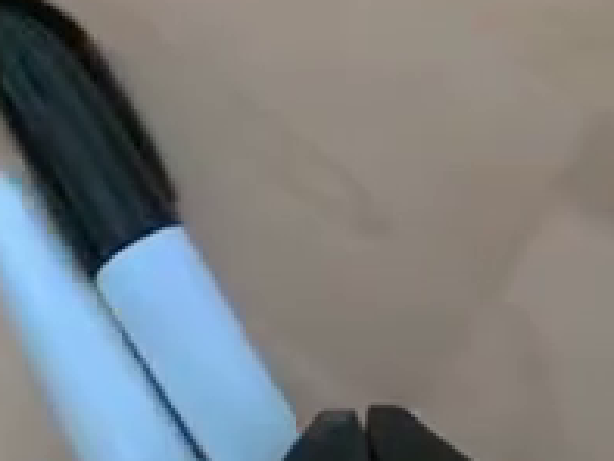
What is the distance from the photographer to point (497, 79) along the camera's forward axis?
5.61 inches

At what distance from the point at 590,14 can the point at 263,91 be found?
1.85 inches

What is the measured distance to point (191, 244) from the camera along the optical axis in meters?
0.128

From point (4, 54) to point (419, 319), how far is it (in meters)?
0.064

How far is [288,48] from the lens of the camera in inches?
5.64

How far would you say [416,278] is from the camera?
0.443 ft

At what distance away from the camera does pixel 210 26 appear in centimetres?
14.4

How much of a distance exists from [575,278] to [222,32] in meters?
0.059

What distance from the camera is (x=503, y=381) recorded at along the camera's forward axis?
13.2cm

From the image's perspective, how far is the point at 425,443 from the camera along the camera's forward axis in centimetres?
9.5

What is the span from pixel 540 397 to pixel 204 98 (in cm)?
6.0

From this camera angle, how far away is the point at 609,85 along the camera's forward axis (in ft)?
0.467

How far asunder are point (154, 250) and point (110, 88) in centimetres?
2.4

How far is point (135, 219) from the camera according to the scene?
0.125 metres

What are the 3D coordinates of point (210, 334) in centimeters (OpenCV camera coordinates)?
(-1.2, 1.3, 12.2)

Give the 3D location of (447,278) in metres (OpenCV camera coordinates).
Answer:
(0.018, 0.007, 0.135)

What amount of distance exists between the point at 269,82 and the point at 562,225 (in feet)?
0.145

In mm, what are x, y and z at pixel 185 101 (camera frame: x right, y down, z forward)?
(-17, -18, 141)
